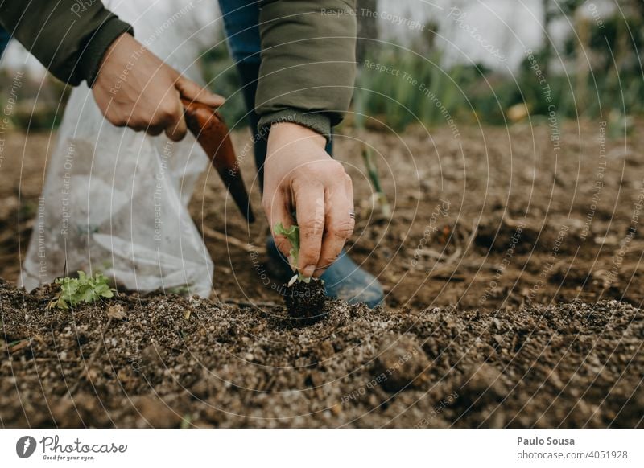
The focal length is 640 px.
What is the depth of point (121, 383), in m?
0.67
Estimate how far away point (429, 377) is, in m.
0.67
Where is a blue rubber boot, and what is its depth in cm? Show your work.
Position in the image: (334, 277)
Edge pixels: (268, 256), (384, 294)
Span in pixels = √((384 − 268)² + (294 − 256)²) = 122 px
Actual span ≈ 17.5 cm
Distance from the camera = focal length × actual span / span in pixels = 640 × 17.5 / 122 = 91.8 cm
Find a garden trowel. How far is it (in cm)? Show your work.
Position in the image: (218, 149)
Edge pixels: (183, 98), (253, 220)
Span in pixels = √((253 − 183)² + (220 − 98)²) = 141 px
Actual span ≈ 18.9 cm
Distance from the camera = focal length × actual span / span in pixels = 640 × 18.9 / 141 = 85.8 cm
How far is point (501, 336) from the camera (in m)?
0.73
